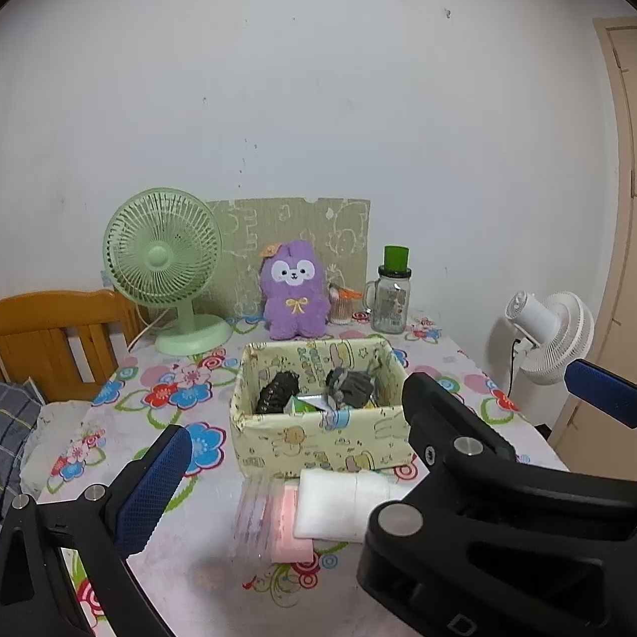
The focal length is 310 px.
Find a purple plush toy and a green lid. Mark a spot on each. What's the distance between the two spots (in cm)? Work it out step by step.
Purple plush toy: at (293, 277), depth ≈ 62.6 cm
Green lid: at (396, 255), depth ≈ 59.9 cm
Gap across the image ≈ 21.4 cm
Depth gap = 62.6 - 59.9 = 2.7 cm
Total distance = √(gap across the image² + depth gap²) = √(21.4² + 2.7²) = 21.6 cm
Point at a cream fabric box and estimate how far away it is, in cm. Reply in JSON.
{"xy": [368, 438], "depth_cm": 30.1}
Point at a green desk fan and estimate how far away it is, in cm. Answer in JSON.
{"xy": [162, 243], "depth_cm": 43.2}
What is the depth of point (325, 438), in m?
0.294
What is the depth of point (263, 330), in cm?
68.0
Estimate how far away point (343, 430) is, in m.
0.291
